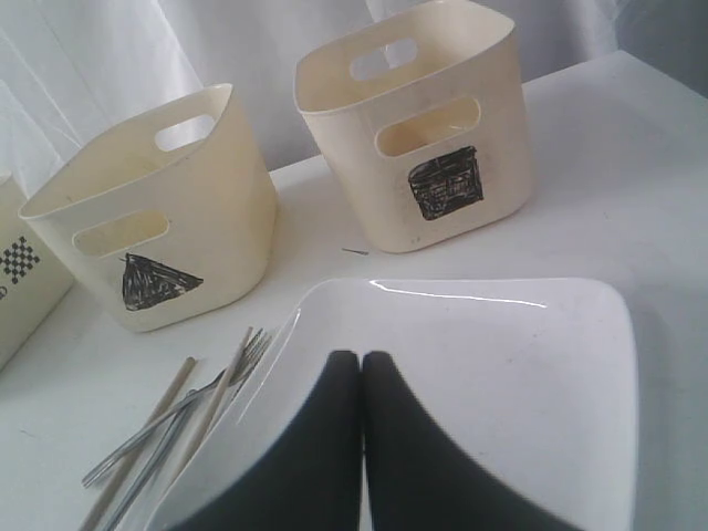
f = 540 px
Which way should the white plate near (522, 365) be pushed to move it toward the middle of the photo, right or left? Return JSON.
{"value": "left"}
Is the left half of the image free of the part of the white plate near (522, 365)? Return JSON.
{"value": "yes"}
If the gripper and the chopstick near (106, 497) were listed in the camera's left-to-right order, would the chopstick near (106, 497) come last? Return JSON.
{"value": "no"}
Looking at this photo's reflection in a mirror, which side of the picture is the chopstick near (106, 497) on, left or right? Return JSON.
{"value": "right"}
